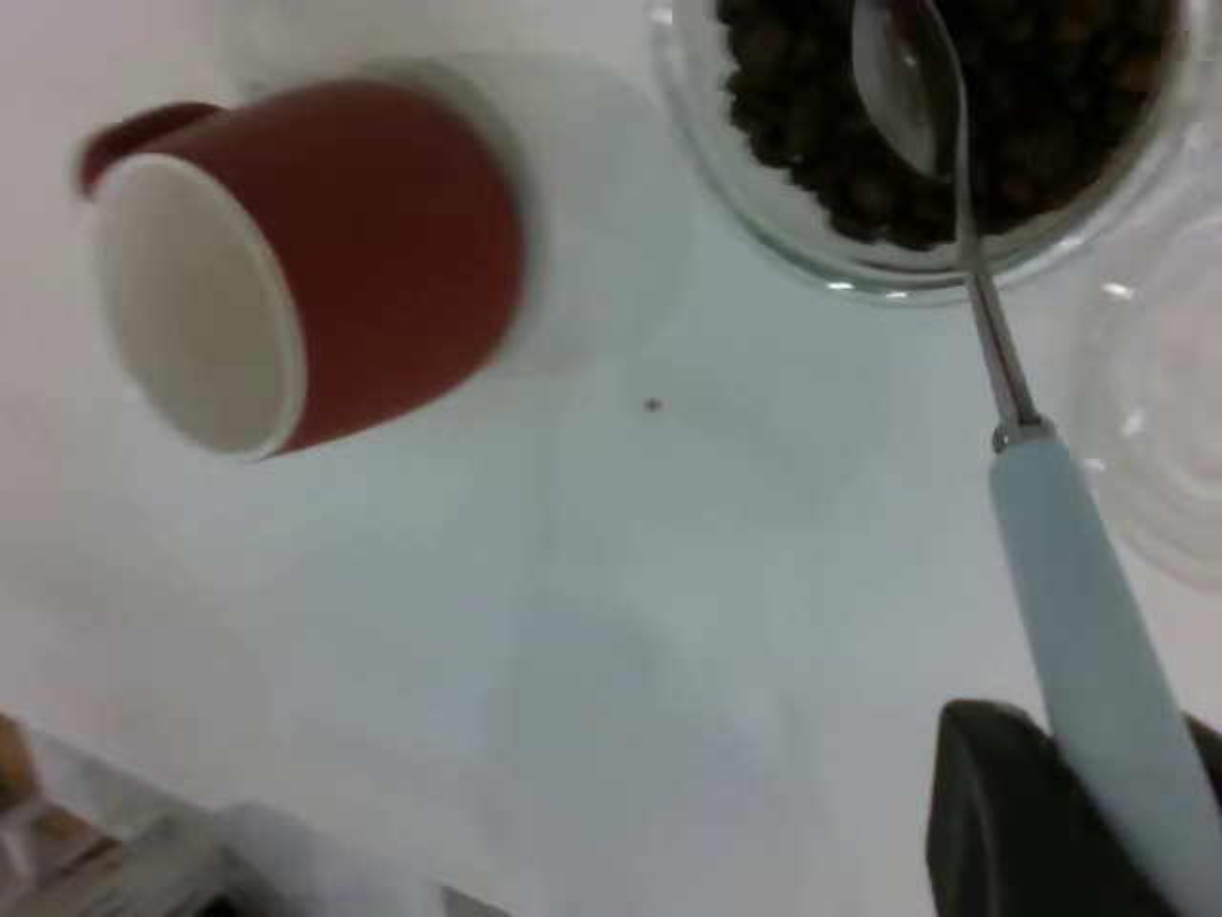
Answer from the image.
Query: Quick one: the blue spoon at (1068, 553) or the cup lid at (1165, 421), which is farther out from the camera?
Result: The cup lid.
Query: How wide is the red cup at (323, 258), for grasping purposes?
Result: About 4.4 inches.
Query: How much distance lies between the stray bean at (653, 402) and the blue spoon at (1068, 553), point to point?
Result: About 8.7 inches.
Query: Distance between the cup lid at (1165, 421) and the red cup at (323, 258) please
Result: About 7.6 inches.
